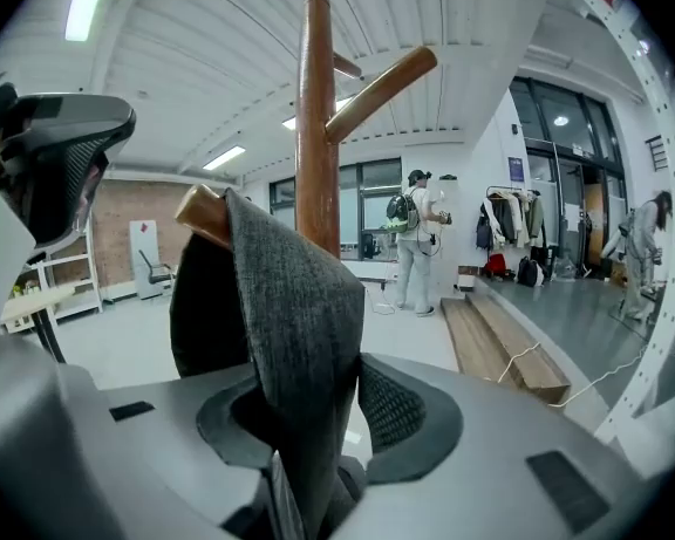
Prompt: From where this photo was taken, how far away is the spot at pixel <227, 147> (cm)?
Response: 259.2 centimeters.

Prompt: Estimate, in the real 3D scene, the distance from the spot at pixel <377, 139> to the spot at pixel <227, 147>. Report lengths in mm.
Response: 2887 millimeters.

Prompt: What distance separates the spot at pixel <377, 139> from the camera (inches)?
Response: 113.2 inches.

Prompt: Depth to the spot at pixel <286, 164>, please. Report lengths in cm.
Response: 371.1 centimeters.

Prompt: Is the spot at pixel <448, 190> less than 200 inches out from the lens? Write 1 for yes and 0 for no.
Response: 1

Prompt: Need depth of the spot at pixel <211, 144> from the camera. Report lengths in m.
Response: 2.163 meters.

